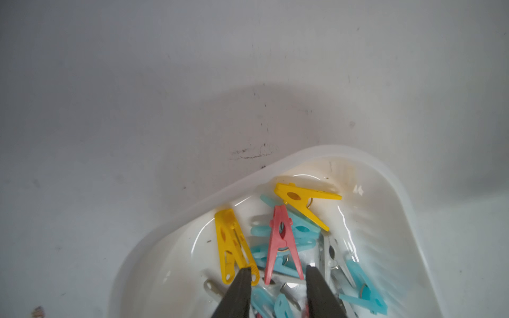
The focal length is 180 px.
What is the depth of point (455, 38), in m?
0.161
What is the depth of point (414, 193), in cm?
16.7
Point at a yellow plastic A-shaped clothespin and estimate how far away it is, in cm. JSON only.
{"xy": [232, 242], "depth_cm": 14.0}
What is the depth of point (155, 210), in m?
0.139
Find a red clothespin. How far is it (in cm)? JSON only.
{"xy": [281, 241], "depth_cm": 14.1}
